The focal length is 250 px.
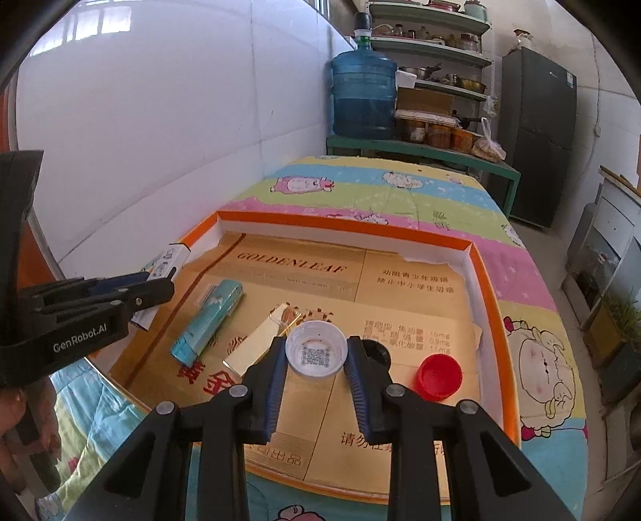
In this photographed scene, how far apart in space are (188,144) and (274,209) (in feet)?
0.57

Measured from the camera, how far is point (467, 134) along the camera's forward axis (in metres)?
0.74

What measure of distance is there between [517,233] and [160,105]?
6.706ft

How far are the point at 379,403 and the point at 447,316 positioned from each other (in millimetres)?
137

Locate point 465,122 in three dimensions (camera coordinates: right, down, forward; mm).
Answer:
(1197, -1278, 1419)

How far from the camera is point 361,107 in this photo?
79.8 cm

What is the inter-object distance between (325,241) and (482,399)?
0.22 metres

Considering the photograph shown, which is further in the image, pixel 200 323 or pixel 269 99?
pixel 269 99

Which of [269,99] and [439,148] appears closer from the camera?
[269,99]

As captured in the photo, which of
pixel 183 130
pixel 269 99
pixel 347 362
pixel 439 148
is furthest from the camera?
pixel 439 148

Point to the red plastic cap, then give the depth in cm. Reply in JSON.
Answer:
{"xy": [439, 377], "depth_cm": 14.0}

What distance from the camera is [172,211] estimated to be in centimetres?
29.7

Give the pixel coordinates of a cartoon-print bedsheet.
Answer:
(533, 289)

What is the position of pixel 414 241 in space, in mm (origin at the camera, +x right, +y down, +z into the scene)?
(99, -40, 238)

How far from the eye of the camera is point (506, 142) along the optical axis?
125.9cm

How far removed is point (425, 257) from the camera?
0.791 feet

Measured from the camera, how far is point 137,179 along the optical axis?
0.738 ft

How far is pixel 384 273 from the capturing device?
0.749ft

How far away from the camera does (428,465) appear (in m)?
0.04
